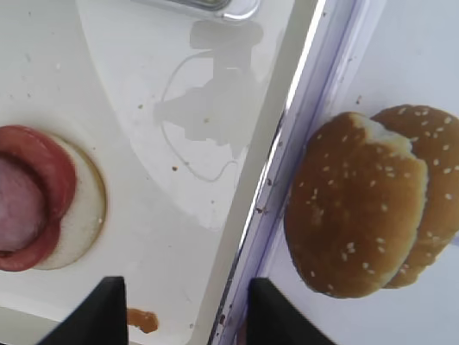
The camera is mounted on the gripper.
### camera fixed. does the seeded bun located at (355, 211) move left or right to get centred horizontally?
Left.

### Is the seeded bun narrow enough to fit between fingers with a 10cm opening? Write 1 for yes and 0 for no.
1

